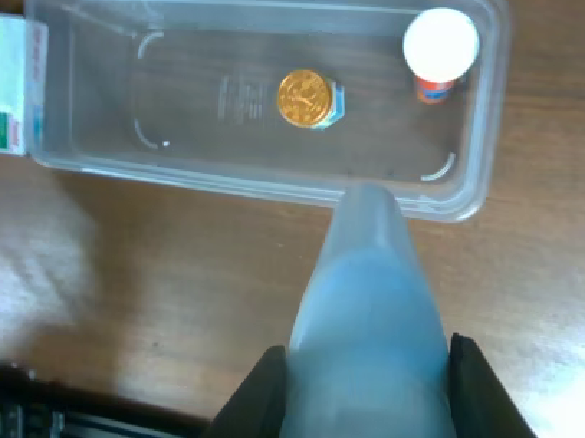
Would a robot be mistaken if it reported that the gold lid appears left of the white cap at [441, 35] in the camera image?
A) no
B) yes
A) no
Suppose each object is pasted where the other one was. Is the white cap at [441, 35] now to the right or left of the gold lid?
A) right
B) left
B) left
